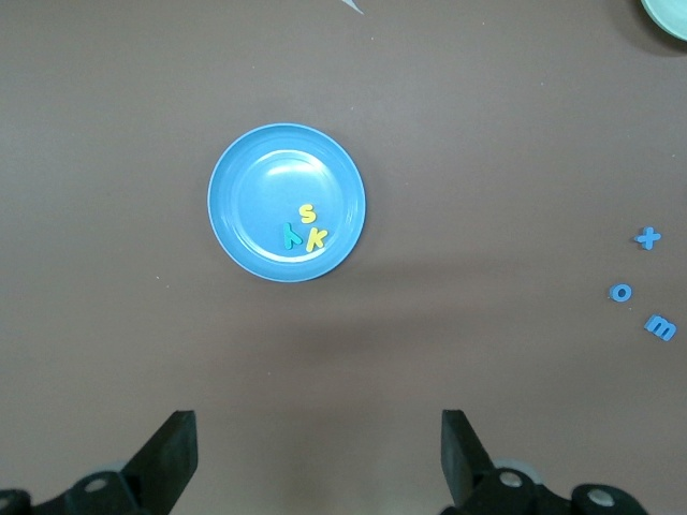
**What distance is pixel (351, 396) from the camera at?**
590 millimetres

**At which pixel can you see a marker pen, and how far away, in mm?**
I can't tell, because I don't see any marker pen.

